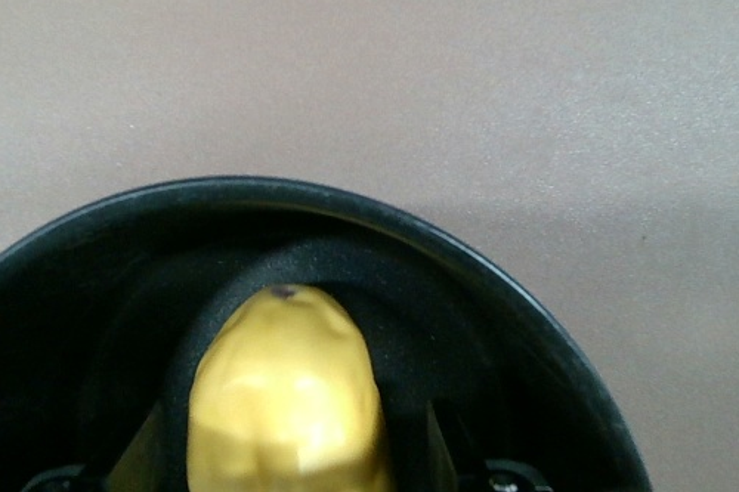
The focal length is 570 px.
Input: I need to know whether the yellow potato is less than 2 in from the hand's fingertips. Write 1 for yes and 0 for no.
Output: 1
